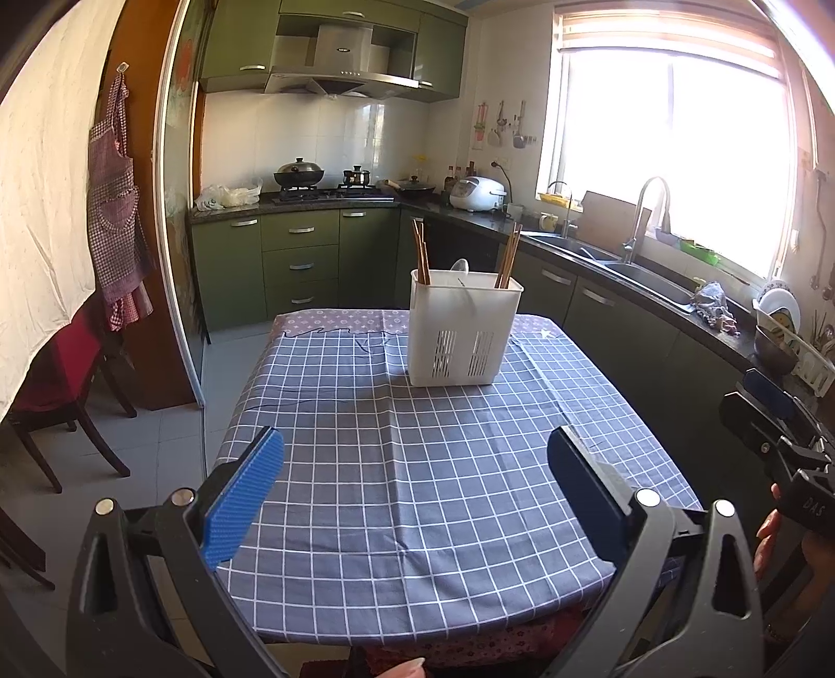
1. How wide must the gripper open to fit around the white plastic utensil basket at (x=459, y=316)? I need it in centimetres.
Roughly 13.9 cm.
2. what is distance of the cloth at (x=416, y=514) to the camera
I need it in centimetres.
Roughly 28.5 cm.
